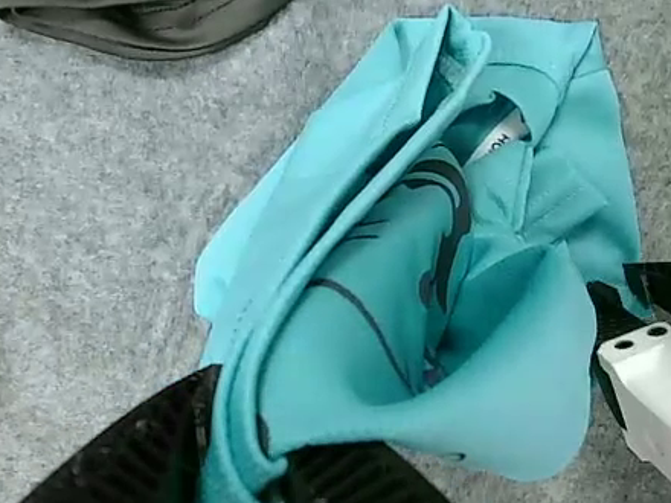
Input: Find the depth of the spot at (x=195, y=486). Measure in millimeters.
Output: 114 mm.
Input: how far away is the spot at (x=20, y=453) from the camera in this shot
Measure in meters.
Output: 0.264 m.
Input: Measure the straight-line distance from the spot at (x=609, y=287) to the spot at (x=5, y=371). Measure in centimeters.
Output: 22.2 cm.
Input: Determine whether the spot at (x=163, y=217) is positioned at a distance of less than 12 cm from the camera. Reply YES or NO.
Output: NO.
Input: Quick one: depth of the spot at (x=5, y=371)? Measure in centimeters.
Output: 26.1 cm.
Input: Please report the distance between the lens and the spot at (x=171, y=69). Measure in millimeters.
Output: 251 mm.
